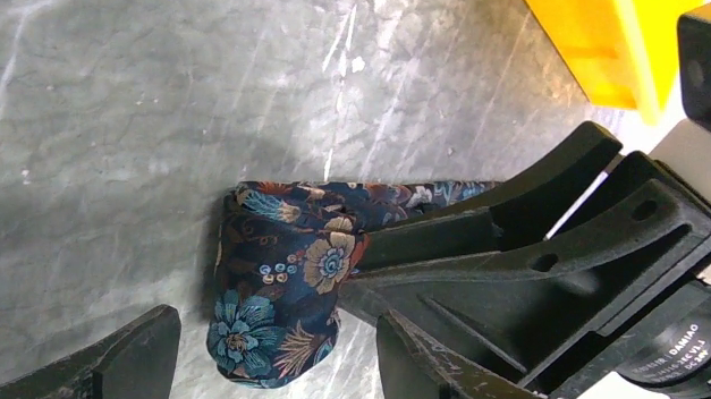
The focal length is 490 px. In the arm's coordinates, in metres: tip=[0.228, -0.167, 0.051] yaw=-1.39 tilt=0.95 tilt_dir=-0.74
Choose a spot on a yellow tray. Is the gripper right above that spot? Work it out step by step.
Yellow tray: at (609, 22)
Where the gripper would land: (233, 296)
Offset right in the image: about 0.260 m
Offset up in the image: about 0.098 m
Image right, in the arm's axes = (cos(yaw), sin(yaw)) = (cos(-1.39), sin(-1.39)) = (0.180, -0.984)
Image up, in the arm's axes = (-sin(yaw), cos(yaw)) = (0.984, 0.180)
Move = offset right * image right + offset up * image up = 0.260 * (0.180, -0.984) + 0.098 * (0.984, 0.180) = (0.143, -0.238) m
Goal = tip + move = (0.228, -0.167) + (0.143, -0.238) = (0.371, -0.405) m
Distance to move = sqrt(0.143^2 + (-0.238)^2) = 0.278 m
Lined up (within 0.02 m)? 0.278 >= 0.02, so no
